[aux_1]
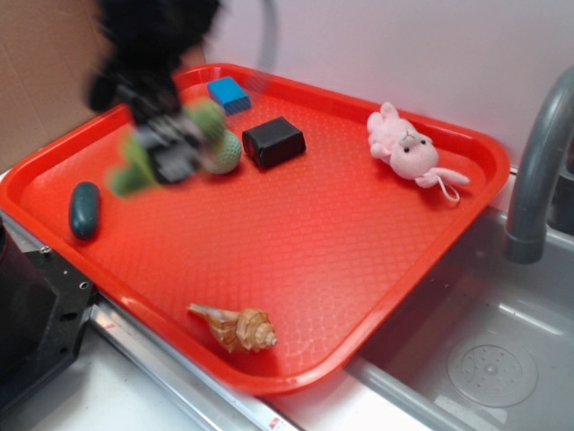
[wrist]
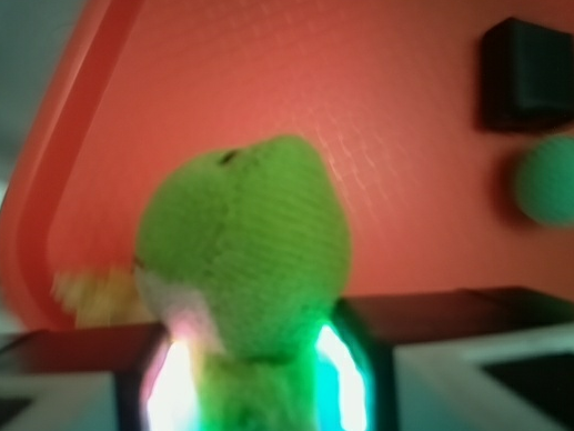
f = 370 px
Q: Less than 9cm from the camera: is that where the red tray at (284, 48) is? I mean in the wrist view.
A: No.
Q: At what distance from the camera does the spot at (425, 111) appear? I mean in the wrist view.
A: 19.4cm from the camera.
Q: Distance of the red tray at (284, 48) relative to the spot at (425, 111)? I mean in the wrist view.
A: Best guess: 7.9cm.
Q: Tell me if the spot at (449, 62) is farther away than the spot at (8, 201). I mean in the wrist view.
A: Yes.
